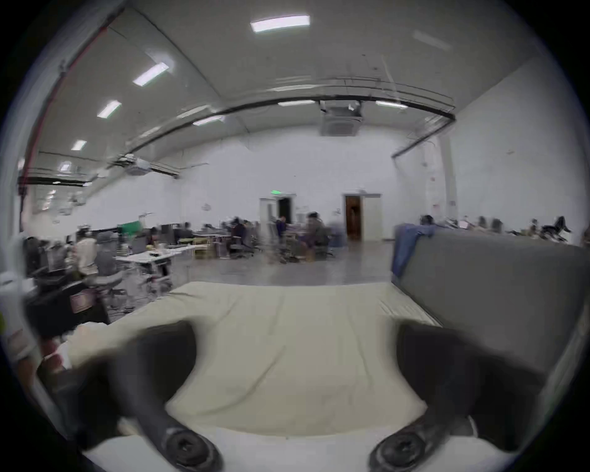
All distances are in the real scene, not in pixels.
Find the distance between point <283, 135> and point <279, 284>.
6.8 metres
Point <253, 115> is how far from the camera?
5.8 metres
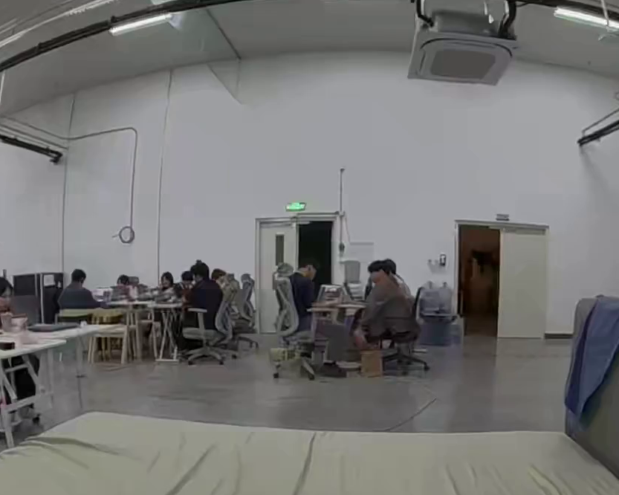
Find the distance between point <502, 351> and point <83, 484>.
5.9 metres
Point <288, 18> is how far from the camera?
6.7 metres
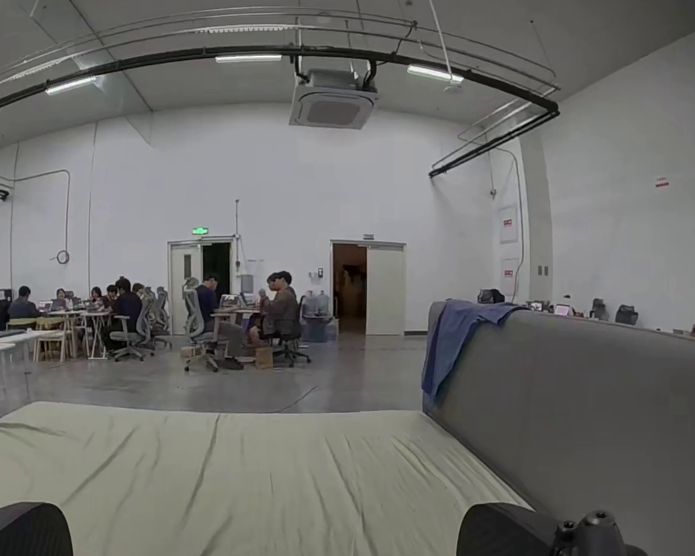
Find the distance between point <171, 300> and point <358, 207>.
4.6 metres
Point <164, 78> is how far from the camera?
5.6 metres
